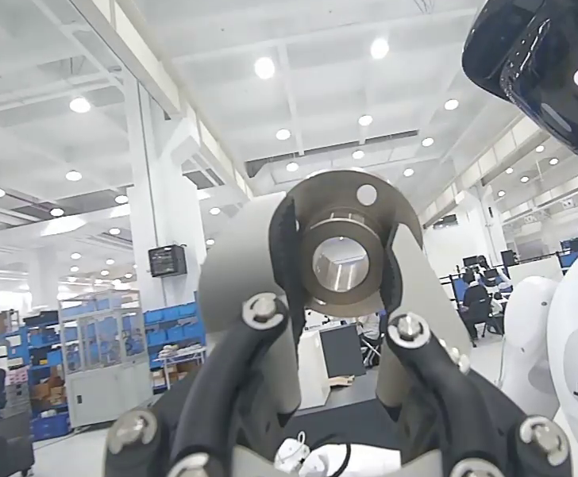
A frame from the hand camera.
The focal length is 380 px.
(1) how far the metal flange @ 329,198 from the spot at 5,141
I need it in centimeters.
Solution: Roughly 761.6 centimeters in a straight line.
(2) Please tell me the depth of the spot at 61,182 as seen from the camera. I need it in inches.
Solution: Around 285.4 inches.
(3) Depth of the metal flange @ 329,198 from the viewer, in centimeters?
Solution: That's 12.9 centimeters.
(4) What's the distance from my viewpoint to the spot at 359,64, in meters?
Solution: About 5.901 meters from the camera.
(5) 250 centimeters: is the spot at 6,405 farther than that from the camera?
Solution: Yes.
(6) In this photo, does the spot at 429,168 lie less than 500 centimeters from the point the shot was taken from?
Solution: No.
